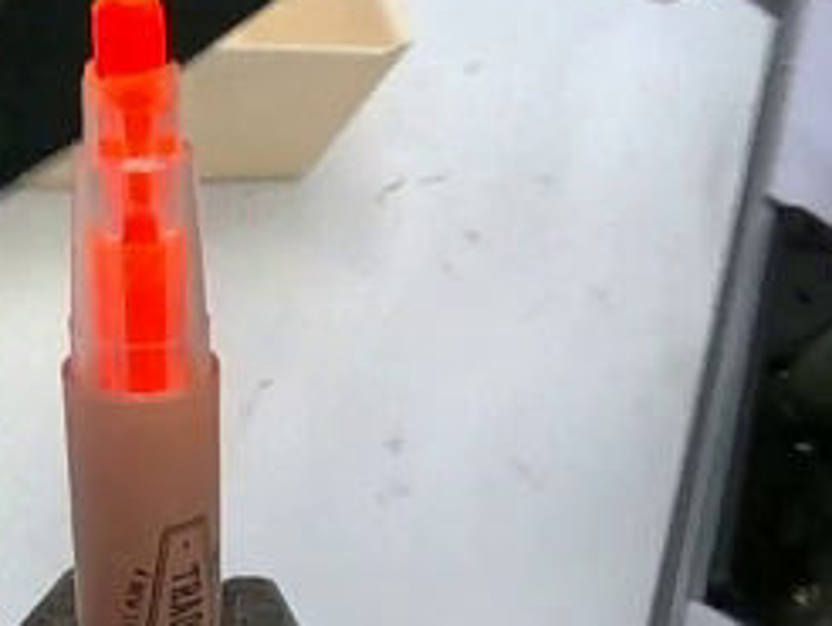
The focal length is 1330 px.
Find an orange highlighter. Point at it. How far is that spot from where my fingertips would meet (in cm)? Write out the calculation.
Where the fingertips would meet: pixel (173, 605), depth ≈ 14.9 cm
Orange highlighter: pixel (136, 367), depth ≈ 8.9 cm
Forward = object depth - fingertip depth = 8.9 - 14.9 = -6.0 cm
Right of the fingertips ≈ 0.0 cm
Down from the fingertips ≈ -2.3 cm
Distance = sqrt(forward^2 + right^2 + down^2) = sqrt((-6.0)^2 + 0.0^2 + (-2.3)^2) = 6.4 cm
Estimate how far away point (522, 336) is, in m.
0.482
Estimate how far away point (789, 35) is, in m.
0.623
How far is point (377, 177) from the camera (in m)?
0.485
